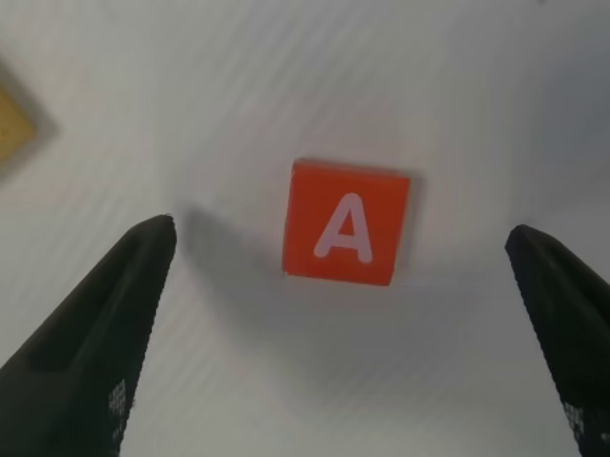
(1) Width of the block located at (x=347, y=202) please. In meters, please.
Solution: 0.030 meters
(2) How far from the camera would you say the block located at (x=347, y=202) is? In meters, please.
Solution: 0.115 meters
